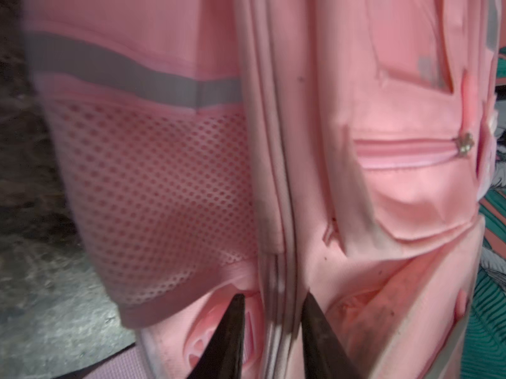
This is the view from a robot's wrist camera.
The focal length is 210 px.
How far would my fingertips travel in a straight line to get to the bag seen at column 208, row 213? Roughly 0.048 m.
